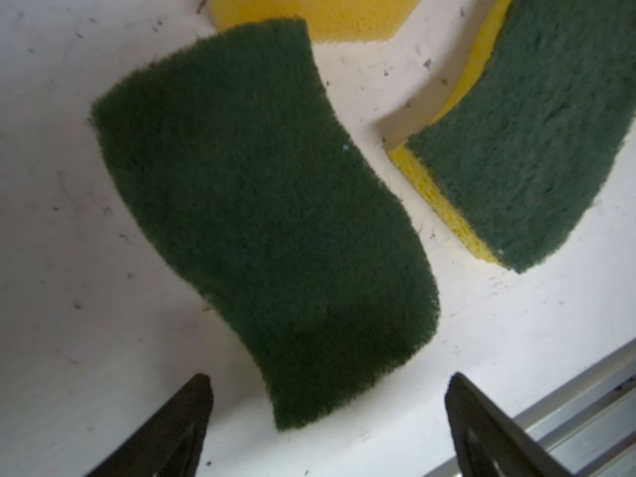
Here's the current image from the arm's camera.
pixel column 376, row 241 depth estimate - 9 centimetres
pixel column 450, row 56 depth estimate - 11 centimetres
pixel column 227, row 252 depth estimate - 8 centimetres
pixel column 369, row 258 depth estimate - 9 centimetres
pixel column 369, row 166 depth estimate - 8 centimetres
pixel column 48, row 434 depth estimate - 10 centimetres
